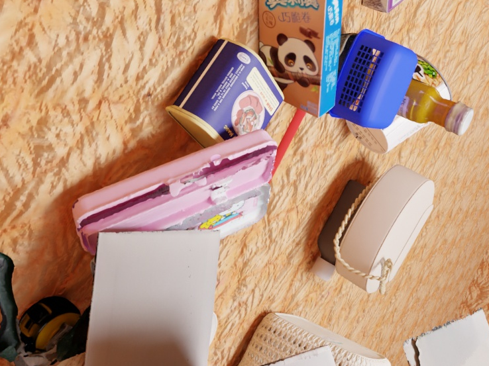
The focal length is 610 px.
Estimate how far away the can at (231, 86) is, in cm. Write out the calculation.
Edges: (261, 58), (197, 142)
Real size ≈ 10.9 cm
Apparent size = √((261 - 197)² + (142 - 58)²) = 106 px
Depth = focal length × real size / apparent size = 610 × 10.9 / 106 = 62.7 cm
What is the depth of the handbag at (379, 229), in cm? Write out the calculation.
Edges: (414, 172), (352, 282)
Real size ≈ 21.0 cm
Apparent size = √((414 - 352)² + (282 - 172)²) = 126 px
Depth = focal length × real size / apparent size = 610 × 21.0 / 126 = 101.7 cm
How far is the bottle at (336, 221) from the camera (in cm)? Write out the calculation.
Edges: (354, 179), (317, 277)
Real size ≈ 18.1 cm
Apparent size = √((354 - 317)² + (277 - 179)²) = 105 px
Depth = focal length × real size / apparent size = 610 × 18.1 / 105 = 105.2 cm
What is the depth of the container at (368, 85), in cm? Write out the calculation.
Edges: (384, 37), (355, 123)
Real size ≈ 11.3 cm
Apparent size = √((384 - 355)² + (123 - 37)²) = 91 px
Depth = focal length × real size / apparent size = 610 × 11.3 / 91 = 75.7 cm
